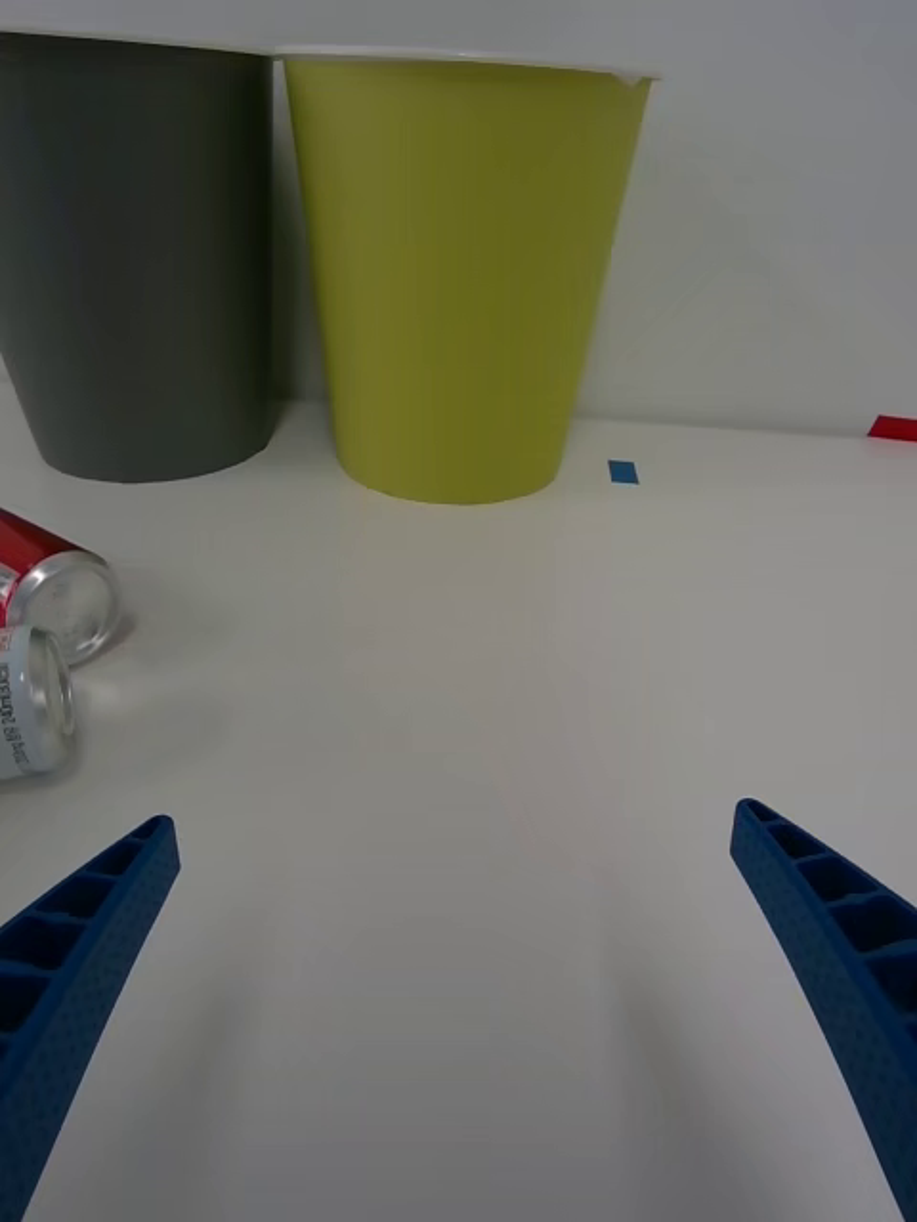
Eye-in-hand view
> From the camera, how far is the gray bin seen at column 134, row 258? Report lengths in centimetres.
about 39.0 cm
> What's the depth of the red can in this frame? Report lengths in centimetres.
about 29.8 cm
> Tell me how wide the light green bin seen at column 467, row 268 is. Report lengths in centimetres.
about 16.8 cm
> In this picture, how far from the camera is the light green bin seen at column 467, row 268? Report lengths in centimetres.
about 38.1 cm
